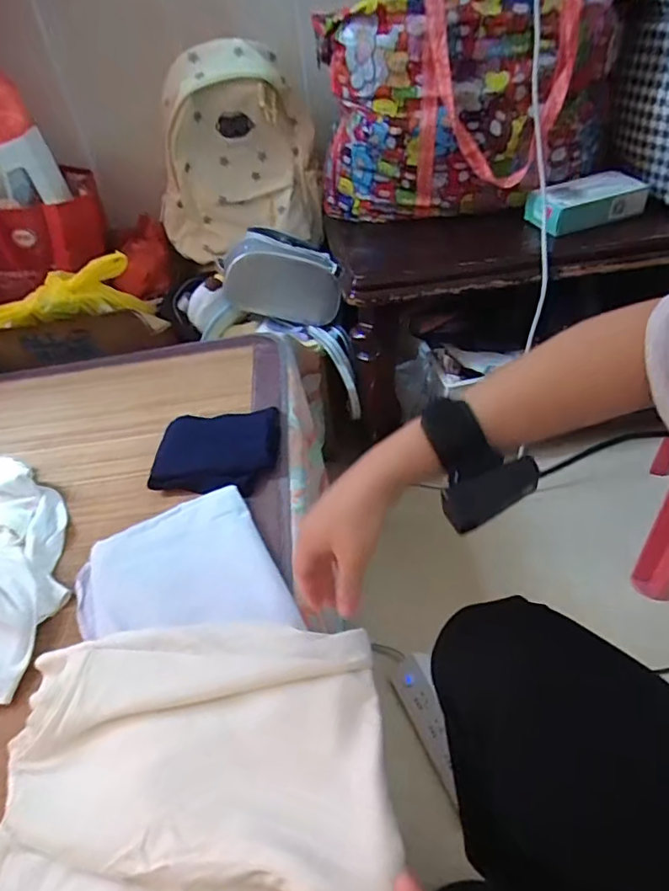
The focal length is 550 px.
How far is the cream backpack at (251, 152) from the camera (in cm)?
104.3
